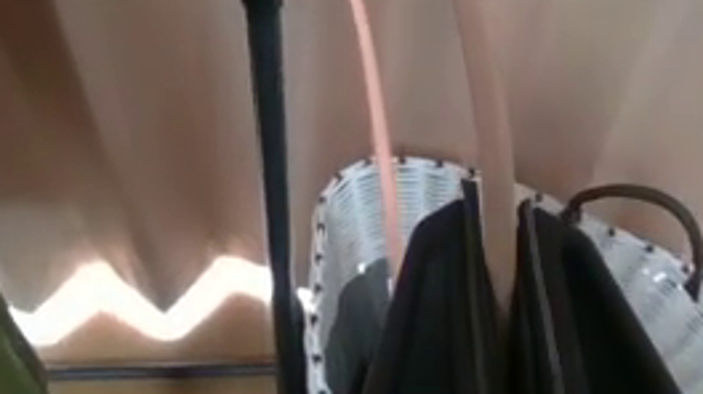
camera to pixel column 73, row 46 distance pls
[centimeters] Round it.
Roughly 86 centimeters.
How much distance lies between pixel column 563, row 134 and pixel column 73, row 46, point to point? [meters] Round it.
0.55 meters
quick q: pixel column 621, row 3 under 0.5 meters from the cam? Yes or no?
No
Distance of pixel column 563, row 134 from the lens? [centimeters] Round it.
104 centimeters, roughly.
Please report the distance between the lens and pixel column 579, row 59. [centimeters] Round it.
The depth is 94 centimeters.
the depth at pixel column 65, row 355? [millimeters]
Pixel column 65, row 355 sits about 1170 millimeters away.
